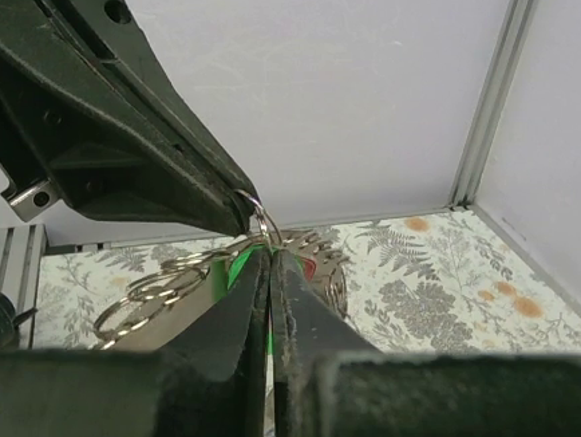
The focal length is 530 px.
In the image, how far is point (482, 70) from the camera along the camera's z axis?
850 millimetres

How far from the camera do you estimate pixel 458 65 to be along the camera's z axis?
82.9cm

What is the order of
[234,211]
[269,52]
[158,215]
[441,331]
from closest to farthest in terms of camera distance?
[234,211] < [158,215] < [441,331] < [269,52]

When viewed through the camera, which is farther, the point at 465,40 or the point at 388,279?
the point at 465,40

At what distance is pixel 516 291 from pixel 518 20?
407 mm

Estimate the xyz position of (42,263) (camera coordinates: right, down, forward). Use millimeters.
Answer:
(-342, 62, 712)

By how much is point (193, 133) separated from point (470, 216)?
0.830m

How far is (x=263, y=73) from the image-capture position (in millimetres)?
742

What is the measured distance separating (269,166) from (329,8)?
0.842 ft

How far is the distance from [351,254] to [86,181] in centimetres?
63.0

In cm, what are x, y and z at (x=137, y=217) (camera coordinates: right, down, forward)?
(-5.5, 0.0, 18.8)

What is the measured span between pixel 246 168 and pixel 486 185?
0.434m

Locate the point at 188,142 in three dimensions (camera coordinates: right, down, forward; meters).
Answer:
(-0.032, -0.023, 0.160)

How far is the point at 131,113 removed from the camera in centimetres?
15.7

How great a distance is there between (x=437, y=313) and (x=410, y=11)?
0.429 meters

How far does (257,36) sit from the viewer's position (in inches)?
27.87

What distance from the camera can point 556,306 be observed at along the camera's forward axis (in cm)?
74.7

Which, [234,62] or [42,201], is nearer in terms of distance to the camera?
[42,201]

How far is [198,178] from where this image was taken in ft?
0.512

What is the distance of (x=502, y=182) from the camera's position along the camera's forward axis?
903 mm

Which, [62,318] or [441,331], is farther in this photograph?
[441,331]

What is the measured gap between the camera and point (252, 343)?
0.084 metres

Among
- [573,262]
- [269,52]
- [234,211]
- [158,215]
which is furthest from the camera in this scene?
[573,262]
